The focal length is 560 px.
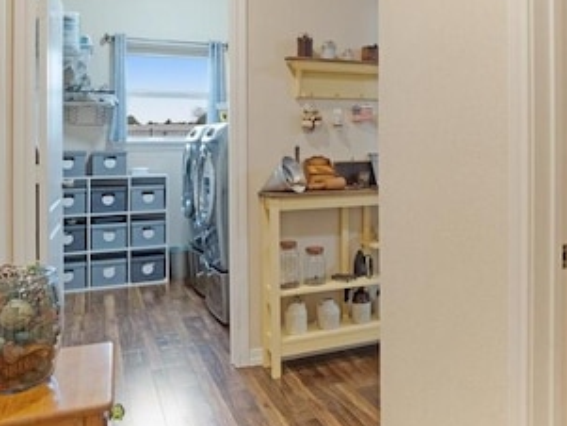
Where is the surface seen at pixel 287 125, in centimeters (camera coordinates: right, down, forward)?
(3, -51, 324)

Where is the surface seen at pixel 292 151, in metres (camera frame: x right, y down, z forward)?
(0.07, -0.36, 3.27)

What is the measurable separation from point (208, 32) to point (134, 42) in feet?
2.24

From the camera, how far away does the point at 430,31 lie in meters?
1.59

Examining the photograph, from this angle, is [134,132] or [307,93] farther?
[134,132]

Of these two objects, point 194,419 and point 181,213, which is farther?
point 181,213

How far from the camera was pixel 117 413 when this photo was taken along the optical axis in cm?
137

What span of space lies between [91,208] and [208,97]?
59.7 inches

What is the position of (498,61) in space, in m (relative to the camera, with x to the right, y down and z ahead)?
(0.54, -0.38, 1.31)

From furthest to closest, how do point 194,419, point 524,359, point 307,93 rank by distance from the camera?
point 307,93 → point 194,419 → point 524,359

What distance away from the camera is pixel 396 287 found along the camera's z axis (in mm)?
1865

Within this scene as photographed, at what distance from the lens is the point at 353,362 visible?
10.8 ft

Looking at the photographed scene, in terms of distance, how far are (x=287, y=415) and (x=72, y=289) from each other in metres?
3.11

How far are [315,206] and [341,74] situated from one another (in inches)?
31.9

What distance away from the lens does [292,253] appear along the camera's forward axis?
328 centimetres

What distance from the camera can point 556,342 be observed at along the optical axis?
1.28m

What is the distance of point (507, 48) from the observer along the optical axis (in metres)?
1.27

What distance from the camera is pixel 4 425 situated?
1288mm

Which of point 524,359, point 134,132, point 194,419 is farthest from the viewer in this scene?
point 134,132

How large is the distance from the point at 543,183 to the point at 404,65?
69 cm

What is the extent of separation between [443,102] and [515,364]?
0.73 m

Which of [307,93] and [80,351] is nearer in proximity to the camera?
[80,351]

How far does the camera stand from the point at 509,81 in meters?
1.27
